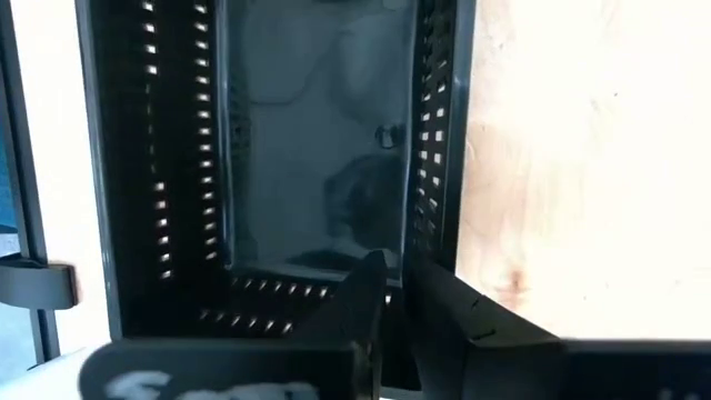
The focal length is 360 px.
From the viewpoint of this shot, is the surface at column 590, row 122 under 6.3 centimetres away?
no
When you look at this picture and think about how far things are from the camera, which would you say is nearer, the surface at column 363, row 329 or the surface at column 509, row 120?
the surface at column 363, row 329
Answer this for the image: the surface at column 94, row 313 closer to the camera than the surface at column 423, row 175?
no
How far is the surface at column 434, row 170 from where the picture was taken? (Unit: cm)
12.1 centimetres
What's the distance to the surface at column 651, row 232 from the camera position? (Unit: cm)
14.1 centimetres
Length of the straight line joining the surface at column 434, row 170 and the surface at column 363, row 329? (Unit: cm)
7.3 centimetres
